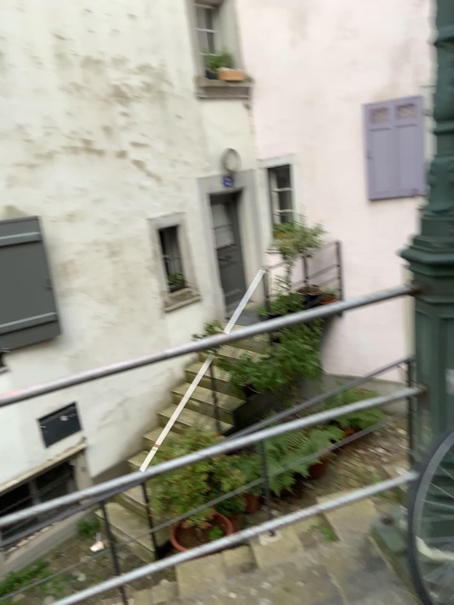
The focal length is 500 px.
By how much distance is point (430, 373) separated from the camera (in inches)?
56.9

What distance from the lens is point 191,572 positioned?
335cm

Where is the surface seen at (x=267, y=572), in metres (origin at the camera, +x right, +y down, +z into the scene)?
(0.14, 0.94, 1.73)

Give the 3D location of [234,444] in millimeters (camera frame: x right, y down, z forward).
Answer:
(20, 456, 1593)

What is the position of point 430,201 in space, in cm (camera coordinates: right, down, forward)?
(54, -27, 134)

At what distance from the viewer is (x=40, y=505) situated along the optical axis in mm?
1306

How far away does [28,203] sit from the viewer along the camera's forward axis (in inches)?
192

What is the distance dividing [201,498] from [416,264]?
3423 mm

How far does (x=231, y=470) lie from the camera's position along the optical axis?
4.50 meters

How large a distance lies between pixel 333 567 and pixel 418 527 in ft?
1.03

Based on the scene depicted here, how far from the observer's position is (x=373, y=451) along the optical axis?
4.06 m

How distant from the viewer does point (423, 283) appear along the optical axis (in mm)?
1361

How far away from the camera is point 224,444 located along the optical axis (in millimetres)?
1626

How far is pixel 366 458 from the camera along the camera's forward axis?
392 cm

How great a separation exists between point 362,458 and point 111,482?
297cm
